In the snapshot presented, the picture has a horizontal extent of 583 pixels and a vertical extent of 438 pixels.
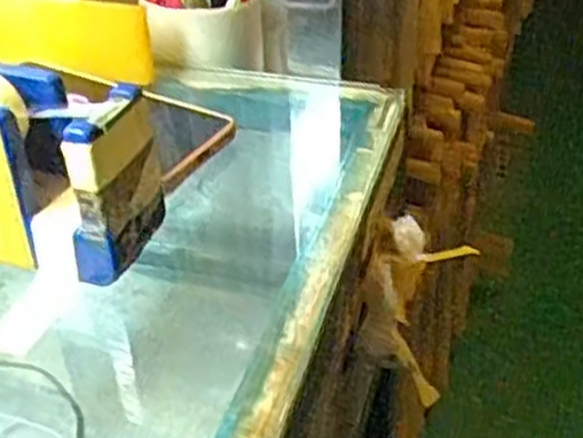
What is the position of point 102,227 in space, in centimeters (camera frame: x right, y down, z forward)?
(-7.9, 0.4, 34.8)

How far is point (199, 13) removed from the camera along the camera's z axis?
54.6 centimetres

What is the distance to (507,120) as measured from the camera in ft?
4.248

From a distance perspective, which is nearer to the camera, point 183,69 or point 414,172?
point 183,69

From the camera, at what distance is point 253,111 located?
552 millimetres

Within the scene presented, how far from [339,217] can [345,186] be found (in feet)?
0.093

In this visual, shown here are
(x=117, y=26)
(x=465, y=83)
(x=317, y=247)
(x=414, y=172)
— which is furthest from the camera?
(x=465, y=83)

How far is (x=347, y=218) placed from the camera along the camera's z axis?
0.411m

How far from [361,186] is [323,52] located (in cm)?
22.2

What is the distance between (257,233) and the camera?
644 mm

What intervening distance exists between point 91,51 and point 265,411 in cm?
32.1

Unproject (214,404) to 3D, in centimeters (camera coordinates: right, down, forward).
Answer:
(-4.9, 11.7, 52.7)

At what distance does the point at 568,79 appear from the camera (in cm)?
139.6

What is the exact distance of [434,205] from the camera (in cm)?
104.6

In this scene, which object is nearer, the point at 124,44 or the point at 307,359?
the point at 307,359

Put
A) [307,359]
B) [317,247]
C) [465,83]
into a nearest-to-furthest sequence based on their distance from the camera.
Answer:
[307,359], [317,247], [465,83]

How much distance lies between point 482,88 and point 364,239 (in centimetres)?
82.6

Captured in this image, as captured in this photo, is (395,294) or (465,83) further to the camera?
(465,83)

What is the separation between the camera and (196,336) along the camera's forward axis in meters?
0.588

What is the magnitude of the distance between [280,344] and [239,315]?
262 mm

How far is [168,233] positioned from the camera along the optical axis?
2.139 feet

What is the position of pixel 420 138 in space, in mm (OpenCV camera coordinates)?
(153, -95, 974)

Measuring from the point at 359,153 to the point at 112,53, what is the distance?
18.8cm
